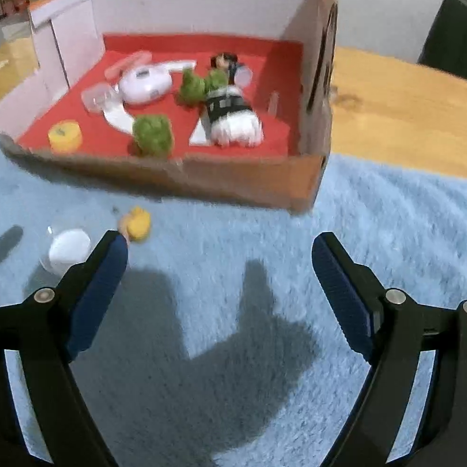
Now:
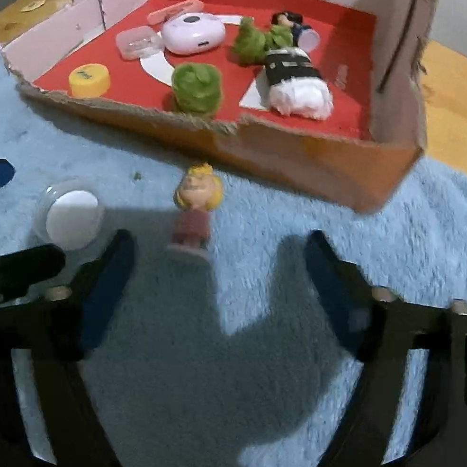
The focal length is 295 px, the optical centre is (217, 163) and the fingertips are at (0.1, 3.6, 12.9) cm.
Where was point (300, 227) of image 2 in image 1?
[246, 231]
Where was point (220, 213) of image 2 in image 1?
[183, 231]
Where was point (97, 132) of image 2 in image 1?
[77, 180]
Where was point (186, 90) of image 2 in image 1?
[145, 138]
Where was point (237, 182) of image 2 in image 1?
[194, 203]
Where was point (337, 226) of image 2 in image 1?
[276, 225]
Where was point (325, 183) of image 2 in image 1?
[262, 194]
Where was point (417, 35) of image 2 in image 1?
[326, 61]
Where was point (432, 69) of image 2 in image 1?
[362, 79]
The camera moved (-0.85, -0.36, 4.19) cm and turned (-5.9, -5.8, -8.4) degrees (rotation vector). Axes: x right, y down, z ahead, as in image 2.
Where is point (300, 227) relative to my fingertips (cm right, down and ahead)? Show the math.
Match in image 1: (246, 231)
Lens distortion: too large to triangulate
Estimated depth: about 13.1 cm
Right of the camera = (x - centre x) * depth / focal length = (300 - 217) * 13.1 / 295 = 3.7 cm
Down from the camera = (y - centre y) * depth / focal length = (227 - 163) * 13.1 / 295 = 2.8 cm
From the fingertips = (right, down, depth) - fingertips = (3.7, 2.8, 13.1) - (0.1, 3.6, 12.9) = (3.6, -0.8, 0.2) cm
Between the fingers? maybe
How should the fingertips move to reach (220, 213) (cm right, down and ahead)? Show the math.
Match in image 1: (183, 231)
Lens distortion: too large to triangulate
Estimated depth: about 13.7 cm
Right of the camera = (x - centre x) * depth / focal length = (220 - 217) * 13.7 / 295 = 0.1 cm
Down from the camera = (y - centre y) * depth / focal length = (213 - 163) * 13.7 / 295 = 2.3 cm
From the fingertips = (right, down, depth) - fingertips = (0.1, 2.3, 13.7) - (0.1, 3.6, 12.9) = (0.0, -1.3, 0.8) cm
Between the fingers? maybe
